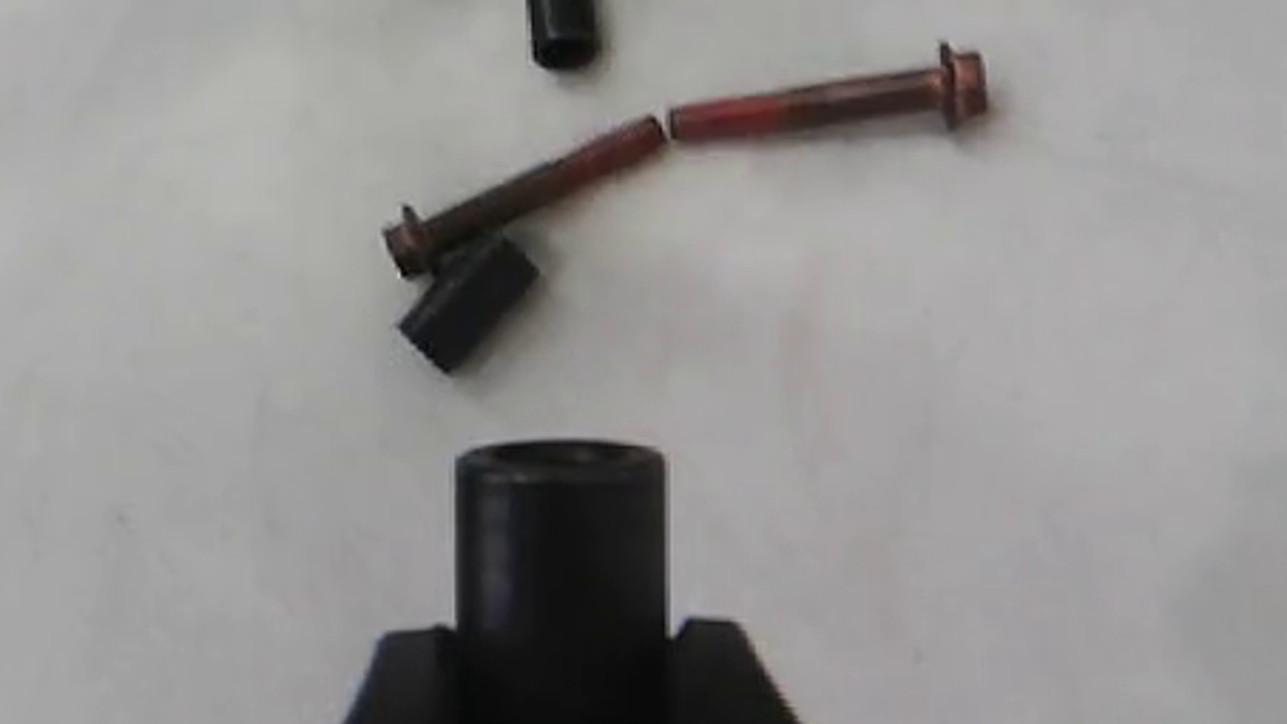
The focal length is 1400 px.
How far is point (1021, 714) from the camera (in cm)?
27.6
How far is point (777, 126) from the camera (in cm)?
32.2
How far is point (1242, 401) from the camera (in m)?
0.282
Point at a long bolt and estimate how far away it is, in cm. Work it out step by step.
Pixel: (416, 242)
Opposite edges: (390, 253), (656, 118)
Size in pixels = sqrt((656 - 390)**2 + (253 - 118)**2) = 298 px
Real size ~ 7.0 cm
Depth = focal length * real size / size in pixels = 1400 * 7.0 / 298 = 32.9 cm
